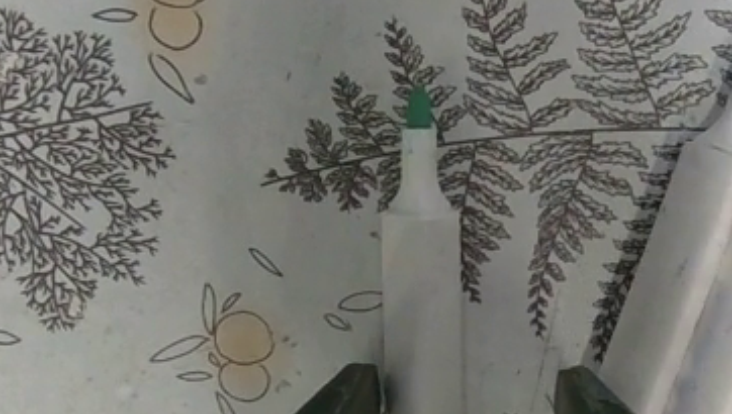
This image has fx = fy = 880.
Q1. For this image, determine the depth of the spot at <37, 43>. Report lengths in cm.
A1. 14.7 cm

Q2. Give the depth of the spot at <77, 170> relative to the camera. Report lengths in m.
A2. 0.150 m

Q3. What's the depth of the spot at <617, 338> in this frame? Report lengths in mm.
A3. 147 mm

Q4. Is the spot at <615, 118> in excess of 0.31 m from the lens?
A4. no

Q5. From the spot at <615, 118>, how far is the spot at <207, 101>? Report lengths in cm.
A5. 6.7 cm

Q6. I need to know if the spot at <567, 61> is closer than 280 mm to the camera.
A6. yes

